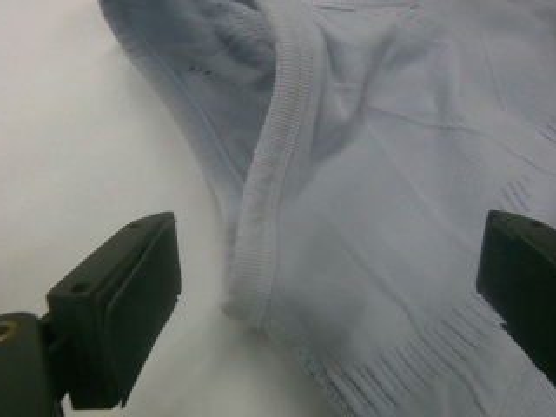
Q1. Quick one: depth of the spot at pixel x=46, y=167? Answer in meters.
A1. 0.169 m

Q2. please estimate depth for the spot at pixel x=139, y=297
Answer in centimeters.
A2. 7.9 cm

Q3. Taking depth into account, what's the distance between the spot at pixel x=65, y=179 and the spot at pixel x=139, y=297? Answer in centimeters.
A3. 11.5 cm

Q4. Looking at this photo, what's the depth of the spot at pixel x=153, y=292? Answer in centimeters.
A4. 8.5 cm

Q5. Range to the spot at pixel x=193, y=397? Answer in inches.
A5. 5.5 in

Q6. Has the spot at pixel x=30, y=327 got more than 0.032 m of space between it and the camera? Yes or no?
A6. yes

